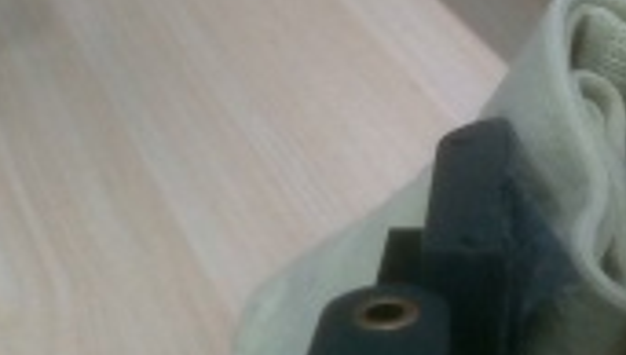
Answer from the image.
Could you estimate how far the spot at pixel [356, 16] is from the camera, in meters?
=> 0.269m
What's the depth to the spot at pixel [485, 173], in meters?
=> 0.084m
Is the spot at pixel [184, 64] nearer the camera than the spot at pixel [367, 195] is? Write 1 for yes and 0 for no.
=> 0
Could you estimate how far the spot at pixel [221, 184] is from the camera, in meters?
=> 0.242m
camera to the spot at pixel [210, 225] distance pls
Answer in meters.
=> 0.235m
From where this photo was taken, how far away is the spot at pixel [100, 254], in meters?
=> 0.237m
